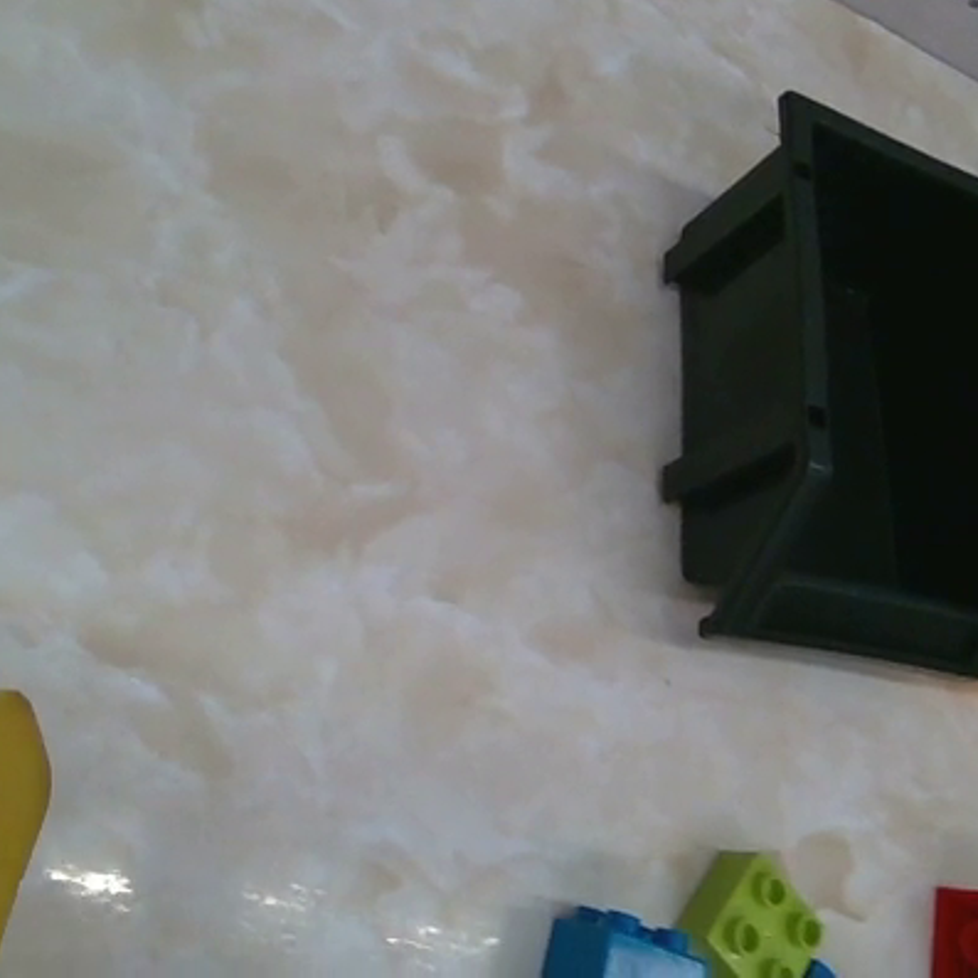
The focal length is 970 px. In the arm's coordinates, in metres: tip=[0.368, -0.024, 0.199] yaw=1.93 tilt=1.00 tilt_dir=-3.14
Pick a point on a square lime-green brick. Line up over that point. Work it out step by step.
Square lime-green brick: at (745, 917)
Going straight down, the gripper lands at: (173, 816)
Gap right in the picture ≈ 0.158 m
Gap up in the picture ≈ -0.024 m
Picture right, in the arm's axes = (cos(yaw), sin(yaw)) = (cos(1.93), sin(1.93)) = (-0.352, 0.936)
Picture up, in the arm's axes = (-sin(yaw), cos(yaw)) = (-0.936, -0.352)
Move = gap right × picture right + gap up × picture up = 0.158 × (-0.352, 0.936) + (-0.024) × (-0.936, -0.352) = (-0.033, 0.156) m
New position = tip + move = (0.368, -0.024) + (-0.033, 0.156) = (0.335, 0.132) m
Length of the move = √((-0.033)² + 0.156²) = 0.159 m
Lined up before moving (within 0.02 m)? 0.159 ≥ 0.02, so no
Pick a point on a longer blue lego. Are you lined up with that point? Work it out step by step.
Longer blue lego: at (592, 942)
Going straight down, the gripper lands at: (173, 816)
Gap right in the picture ≈ 0.107 m
Gap up in the picture ≈ -0.028 m
Picture right, in the arm's axes = (cos(yaw), sin(yaw)) = (cos(1.93), sin(1.93)) = (-0.352, 0.936)
Picture up, in the arm's axes = (-sin(yaw), cos(yaw)) = (-0.936, -0.352)
Move = gap right × picture right + gap up × picture up = 0.107 × (-0.352, 0.936) + (-0.028) × (-0.936, -0.352) = (-0.011, 0.110) m
New position = tip + move = (0.368, -0.024) + (-0.011, 0.110) = (0.357, 0.086) m
Length of the move = √((-0.011)² + 0.110²) = 0.111 m
Lined up (within 0.02 m)? 0.111 ≥ 0.02, so no
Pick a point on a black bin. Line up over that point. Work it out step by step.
Black bin: at (875, 486)
Going straight down, the gripper lands at: (173, 816)
Gap right in the picture ≈ 0.252 m
Gap up in the picture ≈ 0.129 m
Picture right, in the arm's axes = (cos(yaw), sin(yaw)) = (cos(1.93), sin(1.93)) = (-0.352, 0.936)
Picture up, in the arm's axes = (-sin(yaw), cos(yaw)) = (-0.936, -0.352)
Move = gap right × picture right + gap up × picture up = 0.252 × (-0.352, 0.936) + 0.129 × (-0.936, -0.352) = (-0.209, 0.190) m
New position = tip + move = (0.368, -0.024) + (-0.209, 0.190) = (0.159, 0.166) m
Length of the move = √((-0.209)² + 0.190²) = 0.282 m
Lined up before moving (within 0.02 m)? 0.282 ≥ 0.02, so no
